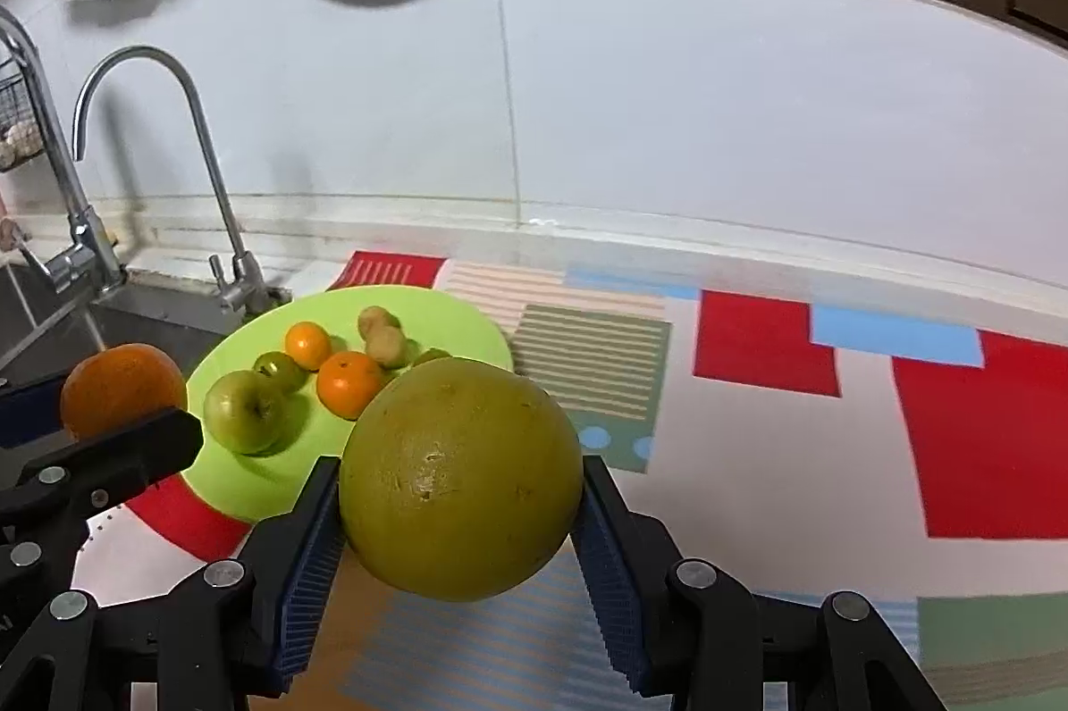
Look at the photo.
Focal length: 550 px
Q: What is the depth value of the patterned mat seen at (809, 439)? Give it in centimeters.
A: 26.9 centimeters.
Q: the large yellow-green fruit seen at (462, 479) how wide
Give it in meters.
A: 0.046 meters.
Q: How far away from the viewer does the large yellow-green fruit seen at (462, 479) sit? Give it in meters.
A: 0.089 meters.
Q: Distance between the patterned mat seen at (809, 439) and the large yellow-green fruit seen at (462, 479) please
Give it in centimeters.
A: 27.5 centimeters.
